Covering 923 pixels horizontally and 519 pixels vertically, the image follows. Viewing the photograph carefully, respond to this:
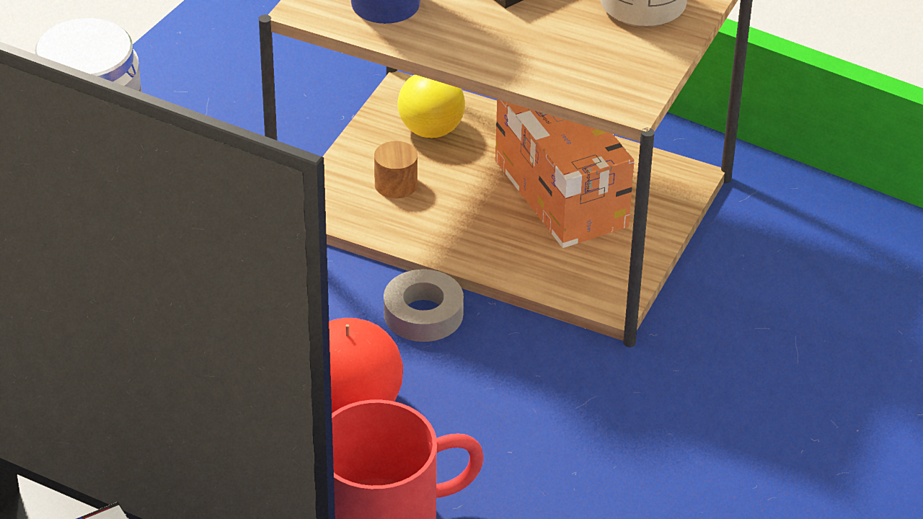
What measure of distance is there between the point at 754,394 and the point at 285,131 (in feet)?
1.588

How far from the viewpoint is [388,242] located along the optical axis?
1945 mm

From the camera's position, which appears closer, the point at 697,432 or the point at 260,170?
the point at 260,170

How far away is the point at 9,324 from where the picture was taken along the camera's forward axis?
1.558 m

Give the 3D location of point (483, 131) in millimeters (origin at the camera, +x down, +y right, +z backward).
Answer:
(-109, 19, -2050)

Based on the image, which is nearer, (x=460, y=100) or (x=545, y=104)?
(x=545, y=104)

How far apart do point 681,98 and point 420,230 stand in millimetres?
276

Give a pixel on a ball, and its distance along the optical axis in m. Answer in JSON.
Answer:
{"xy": [430, 107], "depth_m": 2.003}

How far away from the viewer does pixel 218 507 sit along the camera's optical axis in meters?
1.571

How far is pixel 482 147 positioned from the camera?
6.675ft

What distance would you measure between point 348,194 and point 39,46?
280 mm

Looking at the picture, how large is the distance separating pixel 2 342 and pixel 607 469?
46.7 cm

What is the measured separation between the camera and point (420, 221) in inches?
77.32

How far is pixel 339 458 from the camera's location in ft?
5.693

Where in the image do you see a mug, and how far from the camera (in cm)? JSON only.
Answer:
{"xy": [390, 457], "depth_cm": 174.9}

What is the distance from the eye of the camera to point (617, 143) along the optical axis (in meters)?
1.927

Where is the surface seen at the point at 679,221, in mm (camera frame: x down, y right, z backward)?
(-31, 178, -1969)

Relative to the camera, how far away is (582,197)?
1.914m

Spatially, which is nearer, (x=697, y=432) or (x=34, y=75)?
(x=34, y=75)
